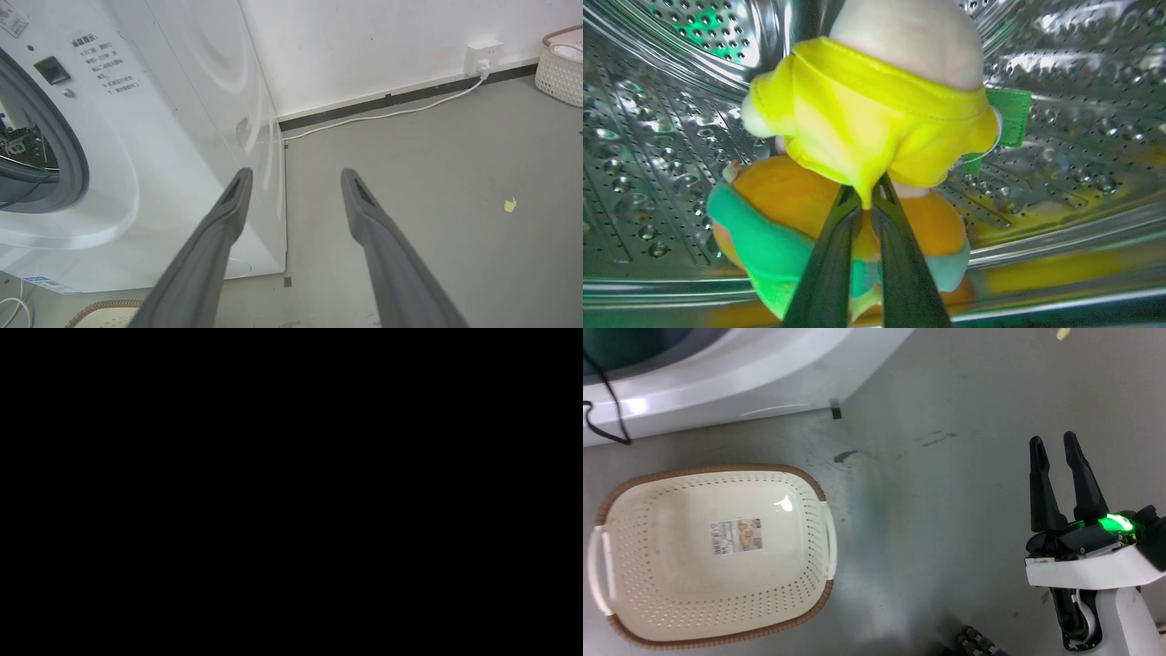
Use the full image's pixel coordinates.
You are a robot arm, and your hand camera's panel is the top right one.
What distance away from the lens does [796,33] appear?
0.875 feet

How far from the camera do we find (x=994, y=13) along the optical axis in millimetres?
263

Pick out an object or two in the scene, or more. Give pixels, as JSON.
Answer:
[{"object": "washing machine", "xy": [646, 173]}, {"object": "plush laundry", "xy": [879, 119]}]

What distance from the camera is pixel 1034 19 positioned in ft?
0.826

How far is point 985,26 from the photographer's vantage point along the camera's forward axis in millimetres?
271

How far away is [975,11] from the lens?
0.870 feet

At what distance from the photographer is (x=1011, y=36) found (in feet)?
0.866
